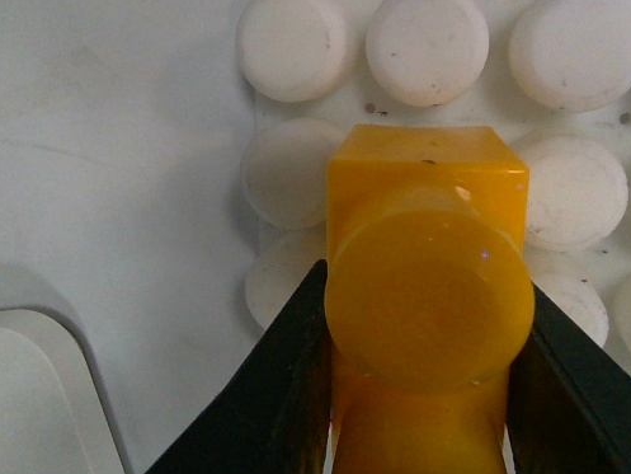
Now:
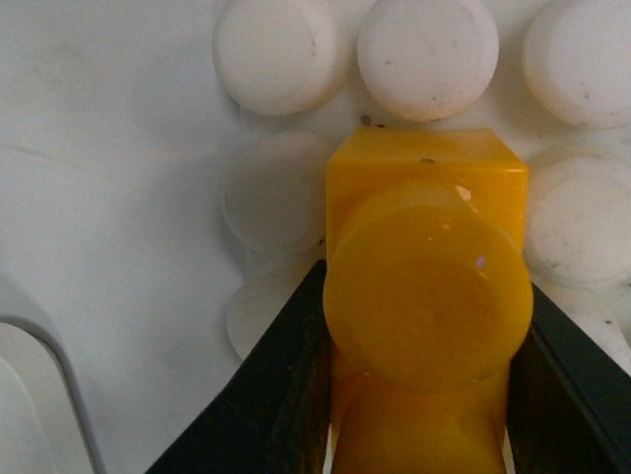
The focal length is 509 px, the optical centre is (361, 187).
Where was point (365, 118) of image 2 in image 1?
[369, 106]
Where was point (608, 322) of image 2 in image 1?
[584, 280]
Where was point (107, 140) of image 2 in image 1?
[127, 130]
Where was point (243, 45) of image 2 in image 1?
[264, 40]
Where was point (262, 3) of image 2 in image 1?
[282, 4]
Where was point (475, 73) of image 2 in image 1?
[469, 64]
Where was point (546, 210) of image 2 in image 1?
[530, 182]
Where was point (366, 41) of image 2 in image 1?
[374, 37]
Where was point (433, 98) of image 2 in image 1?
[433, 86]
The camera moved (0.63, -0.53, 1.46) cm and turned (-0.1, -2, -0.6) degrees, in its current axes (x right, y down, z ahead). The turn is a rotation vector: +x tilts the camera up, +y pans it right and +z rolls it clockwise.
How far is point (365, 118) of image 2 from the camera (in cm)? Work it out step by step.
Same point in image 1: (369, 106)
Lens distortion: small
With the camera's turn undone = (369, 106) rotated by (0.1, 2, 0.6) degrees = (388, 105)
Shift in x = 388 - 365 = 23 px
Pixels from centre = 388 - 361 = 27 px
Depth = (focal length * move right - pixels from centre * move ahead) / shift = (509 * 0.63 - 27 * 1.46) / 23 = (320.67 - 39.42) / 23 = 281.25 / 23 = 12.2 cm
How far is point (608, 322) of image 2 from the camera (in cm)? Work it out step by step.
Same point in image 1: (584, 280)
Lens distortion: small
With the camera's turn undone = (584, 280) rotated by (0.1, 2, 0.6) degrees = (604, 283)
Shift in y = 283 - 322 = -39 px
Pixels from centre = 283 - 187 = 96 px
Depth = (focal length * move down - pixels from centre * move ahead) / shift = (509 * (-0.53) - 96 * 1.46) / (-39) = (-269.77 - 140.16) / (-39) = -409.93 / (-39) = 10.5 cm
